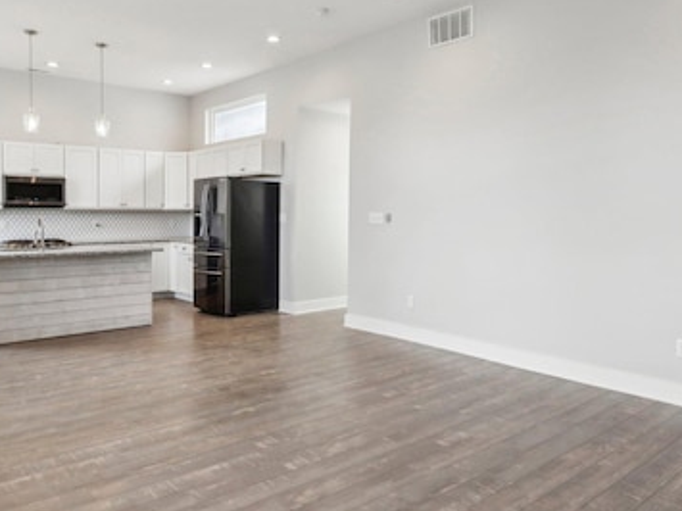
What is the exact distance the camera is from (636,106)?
12.8ft

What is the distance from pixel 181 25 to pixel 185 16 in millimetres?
302

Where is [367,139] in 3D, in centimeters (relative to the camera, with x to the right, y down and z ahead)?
(29, -126, 599)

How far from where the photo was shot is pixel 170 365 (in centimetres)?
467

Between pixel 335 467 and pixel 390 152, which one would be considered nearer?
pixel 335 467

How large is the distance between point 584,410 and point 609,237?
127 cm

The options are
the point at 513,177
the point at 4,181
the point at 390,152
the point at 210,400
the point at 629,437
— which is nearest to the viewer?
the point at 629,437

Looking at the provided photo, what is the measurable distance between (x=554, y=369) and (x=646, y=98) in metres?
2.13

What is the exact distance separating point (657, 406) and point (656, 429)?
47 centimetres

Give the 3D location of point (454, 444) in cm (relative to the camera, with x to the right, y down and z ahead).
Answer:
(61, 101, 312)

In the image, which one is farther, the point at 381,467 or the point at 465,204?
the point at 465,204

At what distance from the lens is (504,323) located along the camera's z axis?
483 cm

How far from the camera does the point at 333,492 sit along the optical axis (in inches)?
102

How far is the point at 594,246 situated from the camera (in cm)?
420

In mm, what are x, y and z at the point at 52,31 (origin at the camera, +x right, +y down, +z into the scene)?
(-3001, -2344, 5799)

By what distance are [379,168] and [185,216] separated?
4.30 metres

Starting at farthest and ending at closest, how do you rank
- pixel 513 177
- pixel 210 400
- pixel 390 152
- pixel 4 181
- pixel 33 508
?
pixel 4 181, pixel 390 152, pixel 513 177, pixel 210 400, pixel 33 508

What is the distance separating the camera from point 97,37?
5983 millimetres

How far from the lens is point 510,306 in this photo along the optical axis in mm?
4778

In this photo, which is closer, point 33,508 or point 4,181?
point 33,508

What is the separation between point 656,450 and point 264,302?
16.1 ft

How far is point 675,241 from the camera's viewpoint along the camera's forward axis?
3776 mm

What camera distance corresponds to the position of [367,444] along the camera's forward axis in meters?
3.11
